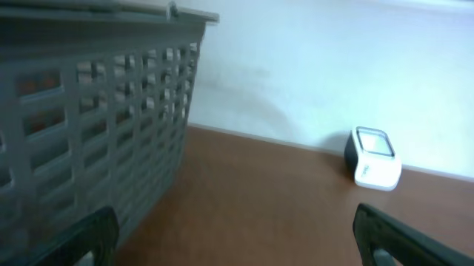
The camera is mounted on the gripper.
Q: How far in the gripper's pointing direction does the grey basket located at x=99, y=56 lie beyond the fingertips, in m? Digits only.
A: 0.097
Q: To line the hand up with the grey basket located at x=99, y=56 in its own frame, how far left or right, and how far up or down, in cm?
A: left: 9.3 / up: 4.8
